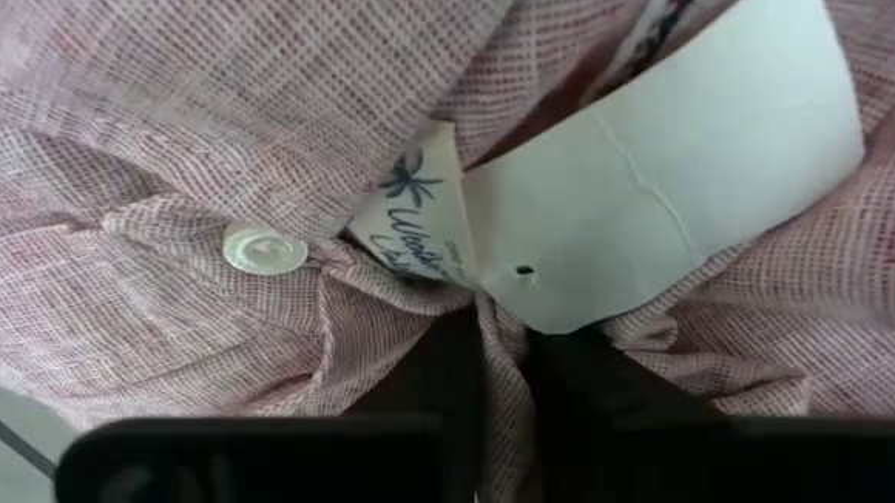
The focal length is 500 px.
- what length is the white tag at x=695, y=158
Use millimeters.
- 60 millimeters.
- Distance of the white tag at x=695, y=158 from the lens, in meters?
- 0.071 meters.
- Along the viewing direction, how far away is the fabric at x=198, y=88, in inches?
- 2.6 inches.
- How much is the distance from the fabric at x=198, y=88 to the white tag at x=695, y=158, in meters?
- 0.069 meters.
